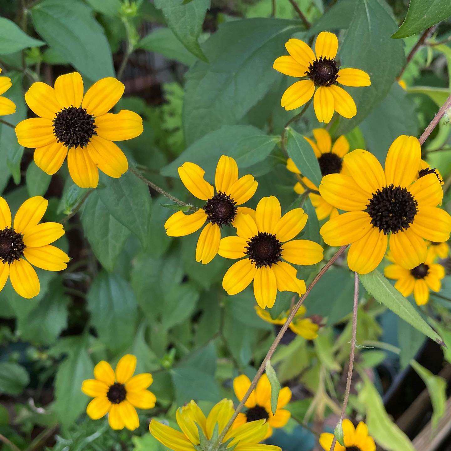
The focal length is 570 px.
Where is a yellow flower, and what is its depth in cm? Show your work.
Position in the image: (78, 128)
Edge pixels: (25, 101), (126, 157)
Size in pixels = sqrt((126 - 25)**2 + (157 - 101)**2) = 115 px
True size ~ 3.6 cm
Distance from the camera = focal length * true size / size in pixels = 570 * 3.6 / 115 = 17.8 cm
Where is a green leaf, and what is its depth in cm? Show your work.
Position in the image: (233, 73)
Edge pixels: (185, 138), (278, 19)
Size in pixels = sqrt((278 - 185)**2 + (138 - 19)**2) = 151 px
True size ~ 5.8 cm
Distance from the camera = focal length * true size / size in pixels = 570 * 5.8 / 151 = 21.9 cm
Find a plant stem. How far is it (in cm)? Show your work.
Position in the image: (277, 342)
Edge pixels: (218, 442), (346, 245)
Size in pixels = sqrt((346 - 218)**2 + (442 - 245)**2) = 235 px
True size ~ 6.8 cm
Distance from the camera = focal length * true size / size in pixels = 570 * 6.8 / 235 = 16.5 cm
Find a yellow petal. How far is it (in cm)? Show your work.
Position in the image: (119, 126)
Edge pixels: (96, 127), (142, 124)
Size in pixels = sqrt((142 - 96)**2 + (127 - 124)**2) = 46 px
True size ~ 1.4 cm
Distance from the camera = focal length * true size / size in pixels = 570 * 1.4 / 46 = 17.3 cm
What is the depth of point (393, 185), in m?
0.167
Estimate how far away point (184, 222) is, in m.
0.178
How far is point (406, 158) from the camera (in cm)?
16.2
